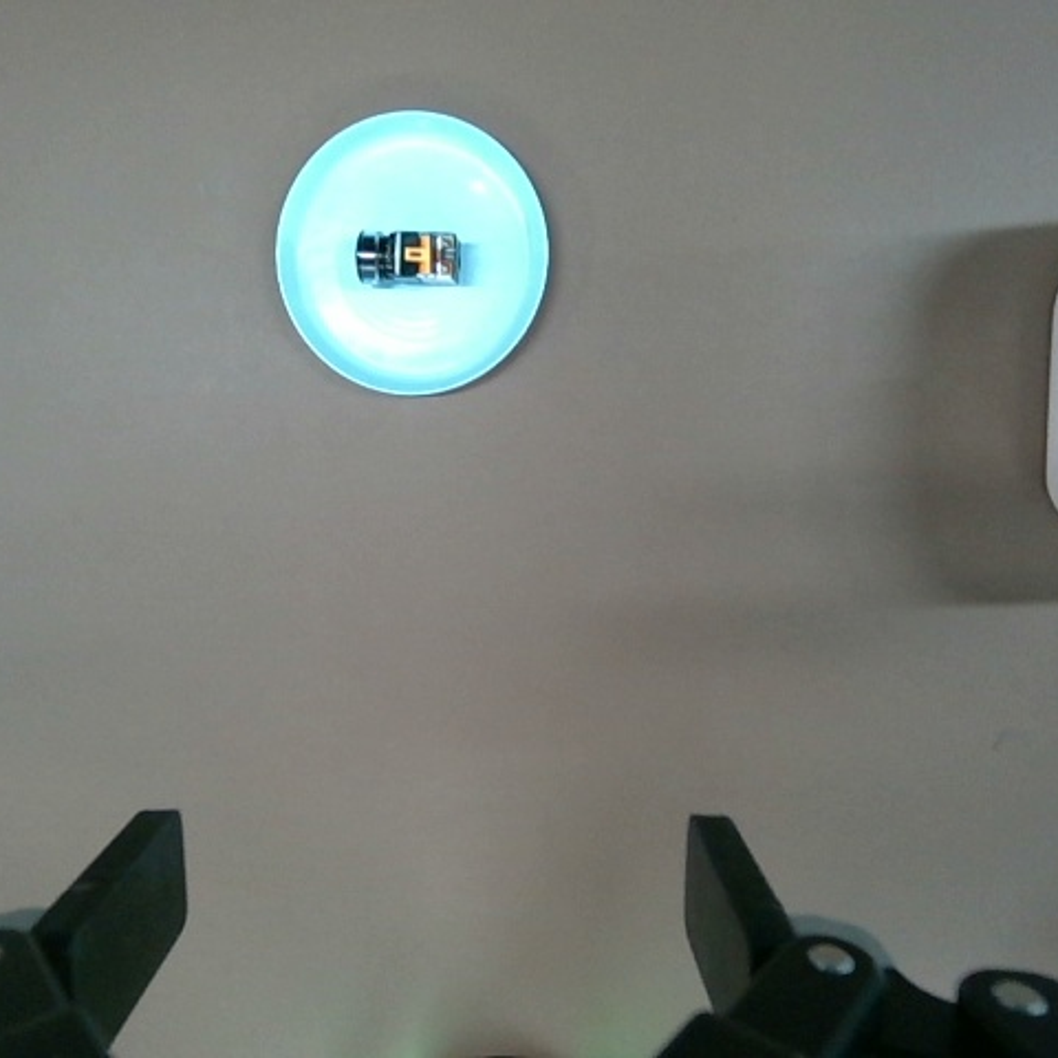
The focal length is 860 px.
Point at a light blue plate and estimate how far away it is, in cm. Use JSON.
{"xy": [406, 170], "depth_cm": 57.8}
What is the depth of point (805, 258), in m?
0.575
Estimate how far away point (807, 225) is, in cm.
57.2
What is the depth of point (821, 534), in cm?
60.5
